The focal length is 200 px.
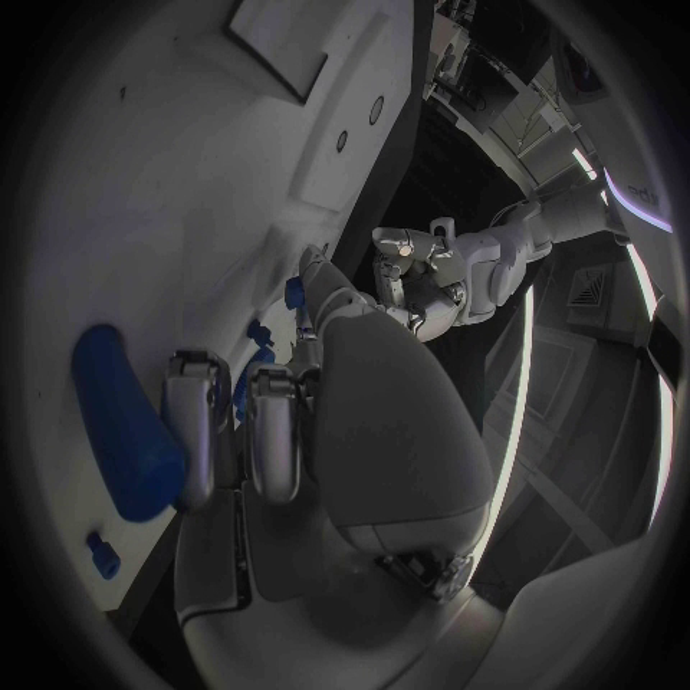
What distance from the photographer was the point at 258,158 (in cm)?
6.5

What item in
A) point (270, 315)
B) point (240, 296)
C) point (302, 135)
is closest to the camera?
point (302, 135)

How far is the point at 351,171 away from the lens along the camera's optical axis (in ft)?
0.50

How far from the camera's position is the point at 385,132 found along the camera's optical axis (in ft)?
0.57

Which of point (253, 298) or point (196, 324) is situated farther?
point (253, 298)

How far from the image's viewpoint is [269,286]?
143 mm

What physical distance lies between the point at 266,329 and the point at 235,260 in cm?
6.4

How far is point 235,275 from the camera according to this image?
9.7 cm

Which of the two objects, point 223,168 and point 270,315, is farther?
point 270,315

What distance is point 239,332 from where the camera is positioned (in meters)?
0.13

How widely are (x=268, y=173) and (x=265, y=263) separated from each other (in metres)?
0.05

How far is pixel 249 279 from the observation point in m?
0.11

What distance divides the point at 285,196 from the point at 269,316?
0.09 metres

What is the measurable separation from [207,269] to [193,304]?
1.5cm

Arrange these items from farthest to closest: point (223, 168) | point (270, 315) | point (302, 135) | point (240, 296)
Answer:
point (270, 315) > point (240, 296) > point (302, 135) > point (223, 168)

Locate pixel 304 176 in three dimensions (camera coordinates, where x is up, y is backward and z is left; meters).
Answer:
(0.081, -0.099, 0.021)

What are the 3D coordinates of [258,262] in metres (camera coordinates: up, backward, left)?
(0.041, -0.112, 0.051)

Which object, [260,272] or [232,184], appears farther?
[260,272]

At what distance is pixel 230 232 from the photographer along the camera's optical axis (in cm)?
7.7

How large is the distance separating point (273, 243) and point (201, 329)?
0.06m

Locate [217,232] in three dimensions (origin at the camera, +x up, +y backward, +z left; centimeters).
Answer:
(3.9, -6.9, 5.3)

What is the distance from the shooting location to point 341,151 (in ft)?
0.38

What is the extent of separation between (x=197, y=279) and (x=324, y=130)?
0.314 ft
